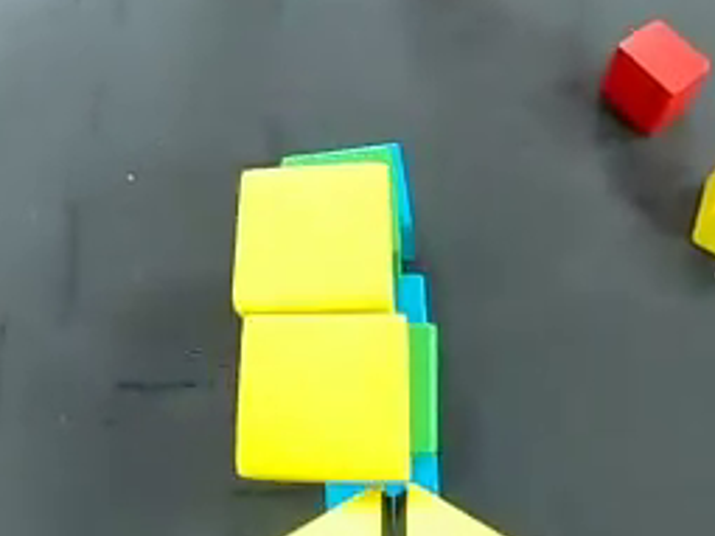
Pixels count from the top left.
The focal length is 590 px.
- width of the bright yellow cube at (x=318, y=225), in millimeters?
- 31mm
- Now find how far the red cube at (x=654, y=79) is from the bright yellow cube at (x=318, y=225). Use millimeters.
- 159mm
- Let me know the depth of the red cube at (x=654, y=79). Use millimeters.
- 204mm
